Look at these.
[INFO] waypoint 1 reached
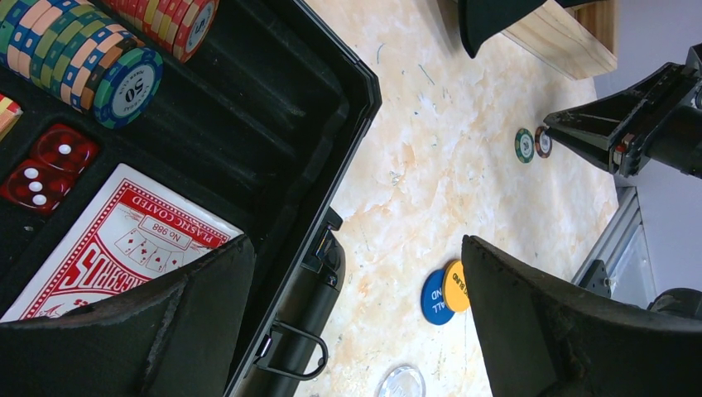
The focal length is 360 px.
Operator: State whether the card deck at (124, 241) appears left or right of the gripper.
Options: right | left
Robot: left
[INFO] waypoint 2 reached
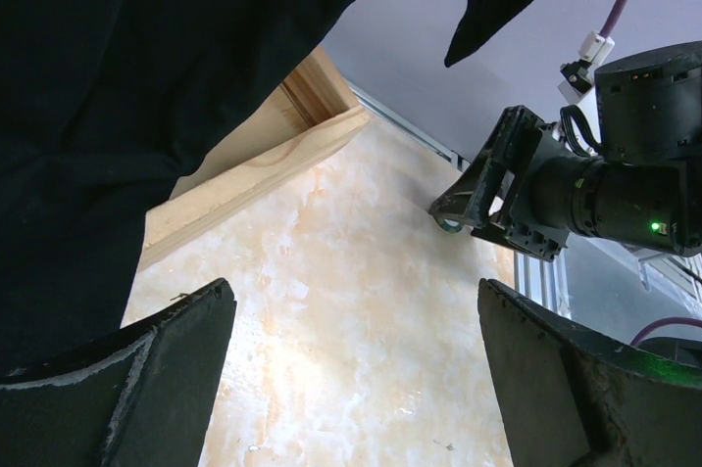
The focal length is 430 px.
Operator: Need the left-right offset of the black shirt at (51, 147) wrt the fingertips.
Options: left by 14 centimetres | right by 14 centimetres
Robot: left by 14 centimetres
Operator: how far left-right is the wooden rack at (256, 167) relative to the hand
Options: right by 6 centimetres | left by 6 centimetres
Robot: left by 6 centimetres
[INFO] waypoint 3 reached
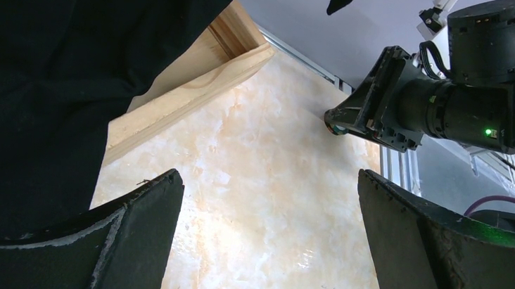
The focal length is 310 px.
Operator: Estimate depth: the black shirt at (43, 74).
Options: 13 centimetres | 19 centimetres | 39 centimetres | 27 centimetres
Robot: 19 centimetres
